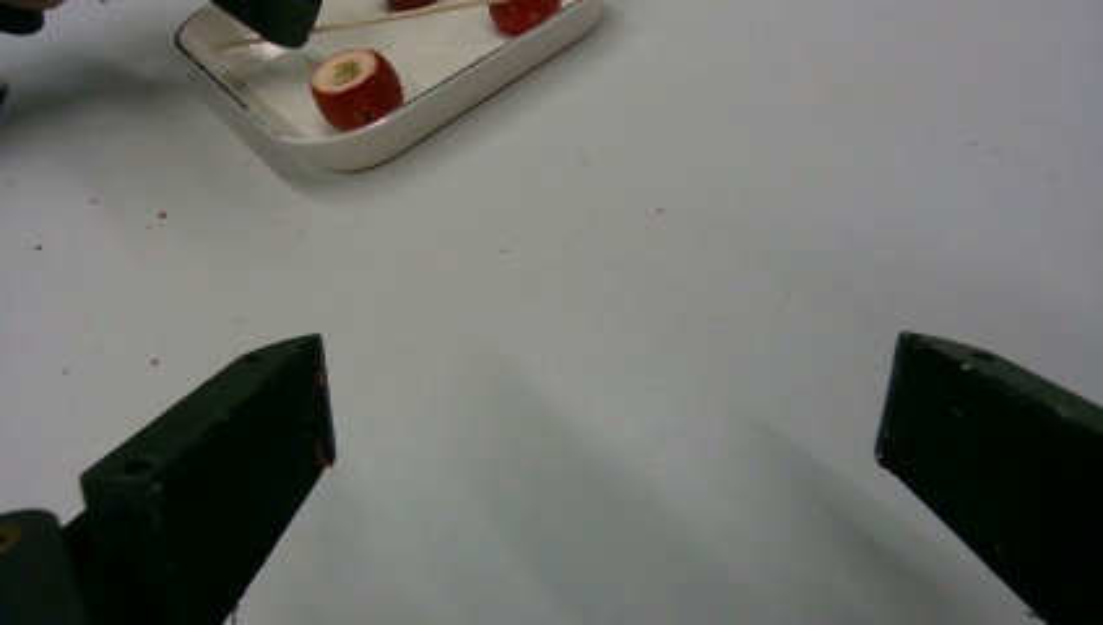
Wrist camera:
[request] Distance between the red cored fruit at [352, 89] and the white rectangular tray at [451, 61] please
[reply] Taking depth into account, the red cored fruit at [352, 89] and the white rectangular tray at [451, 61] are 5.2 centimeters apart.
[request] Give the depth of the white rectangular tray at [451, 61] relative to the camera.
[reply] The white rectangular tray at [451, 61] sits 22.5 centimeters from the camera.
